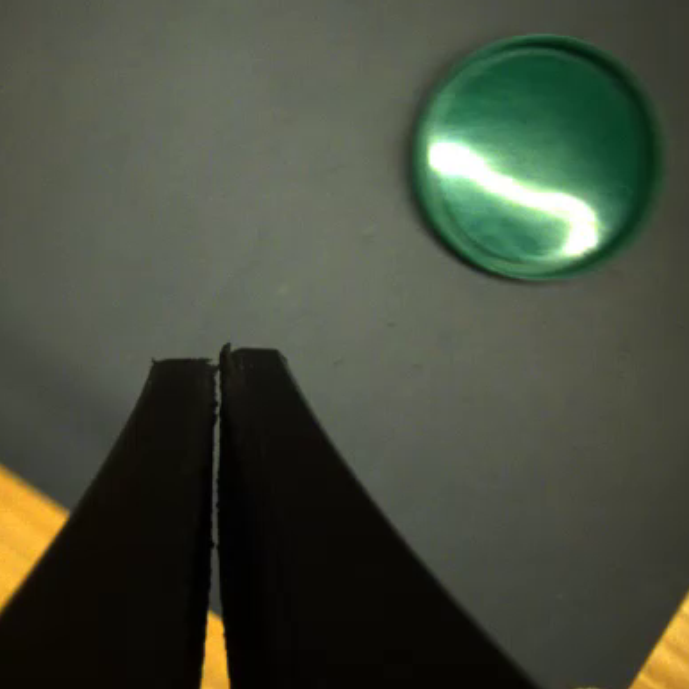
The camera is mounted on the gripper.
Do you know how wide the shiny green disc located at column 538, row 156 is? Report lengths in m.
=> ~0.078 m
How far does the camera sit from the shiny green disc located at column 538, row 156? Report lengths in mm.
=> ~338 mm
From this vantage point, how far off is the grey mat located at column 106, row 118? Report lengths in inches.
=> ~13.3 in
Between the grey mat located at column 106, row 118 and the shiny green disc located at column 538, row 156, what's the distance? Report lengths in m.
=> ~0.135 m
